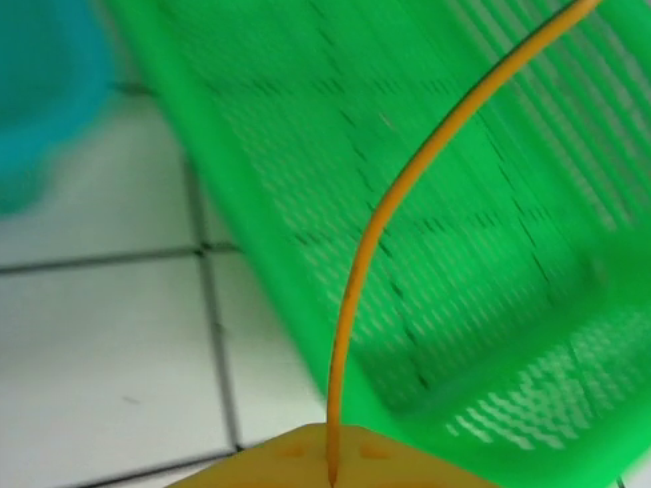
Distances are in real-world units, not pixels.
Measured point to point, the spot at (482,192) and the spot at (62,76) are 24.0 cm apart.
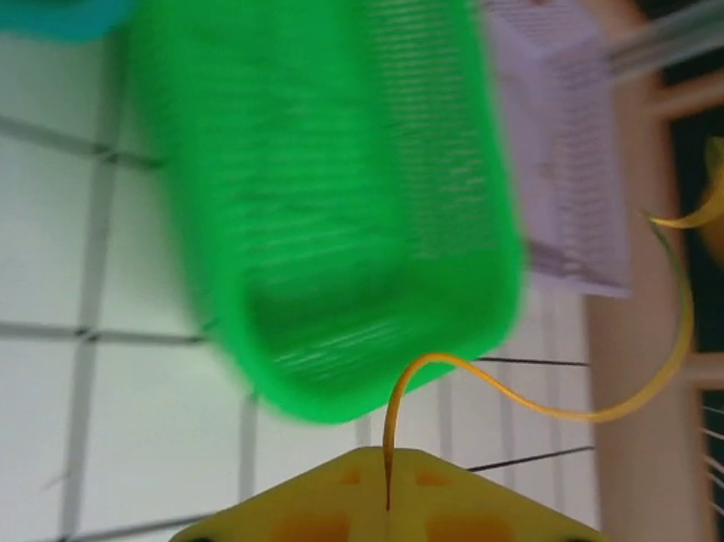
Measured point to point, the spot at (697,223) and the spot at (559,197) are 18.0 cm apart.
